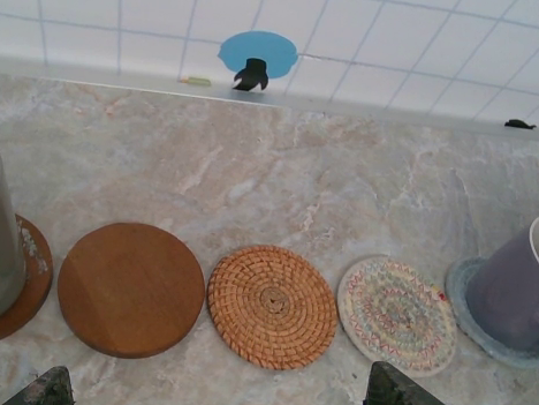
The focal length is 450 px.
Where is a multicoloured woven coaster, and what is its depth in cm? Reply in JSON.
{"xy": [396, 313], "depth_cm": 37.8}
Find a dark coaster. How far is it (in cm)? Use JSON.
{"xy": [21, 300], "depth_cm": 31.4}
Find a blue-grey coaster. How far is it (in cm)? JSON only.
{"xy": [460, 298], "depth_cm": 40.6}
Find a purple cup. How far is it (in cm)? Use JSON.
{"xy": [528, 289], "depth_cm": 33.7}
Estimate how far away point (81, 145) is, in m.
0.420
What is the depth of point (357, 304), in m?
0.374
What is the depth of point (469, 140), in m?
0.548
